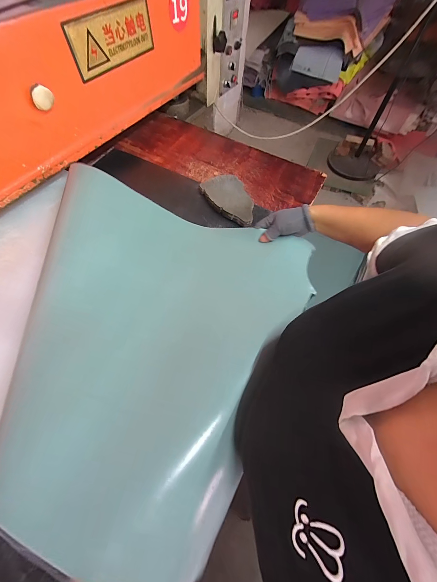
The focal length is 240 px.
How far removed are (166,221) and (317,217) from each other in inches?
12.83

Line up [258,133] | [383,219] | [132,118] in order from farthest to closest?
1. [258,133]
2. [132,118]
3. [383,219]

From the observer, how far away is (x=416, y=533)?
0.131m

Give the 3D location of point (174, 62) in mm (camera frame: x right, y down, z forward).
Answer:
(-146, -761, 746)

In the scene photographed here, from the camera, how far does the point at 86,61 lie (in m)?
0.534

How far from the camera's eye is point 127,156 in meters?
0.745

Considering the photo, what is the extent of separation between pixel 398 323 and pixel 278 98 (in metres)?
2.740

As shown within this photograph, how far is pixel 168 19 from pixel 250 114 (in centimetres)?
181.5

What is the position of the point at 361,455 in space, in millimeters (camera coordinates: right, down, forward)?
(96, 111, 174)

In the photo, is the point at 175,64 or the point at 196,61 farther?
the point at 196,61

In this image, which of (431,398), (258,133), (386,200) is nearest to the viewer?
(431,398)

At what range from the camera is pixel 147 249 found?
50.0cm

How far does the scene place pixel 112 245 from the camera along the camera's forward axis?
48.2 cm

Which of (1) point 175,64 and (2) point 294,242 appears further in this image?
(1) point 175,64

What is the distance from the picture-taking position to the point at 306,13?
1.771 metres

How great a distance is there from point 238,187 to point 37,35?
20.99 inches

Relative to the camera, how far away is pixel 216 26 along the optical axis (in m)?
0.802

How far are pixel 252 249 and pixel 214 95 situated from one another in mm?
900

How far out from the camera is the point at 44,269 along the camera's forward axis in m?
0.434

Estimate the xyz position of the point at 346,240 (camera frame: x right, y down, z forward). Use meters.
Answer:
(0.242, -0.099, 0.464)

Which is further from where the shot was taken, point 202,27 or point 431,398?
point 202,27

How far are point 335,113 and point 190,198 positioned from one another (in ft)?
6.501

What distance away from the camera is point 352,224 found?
17.33 inches
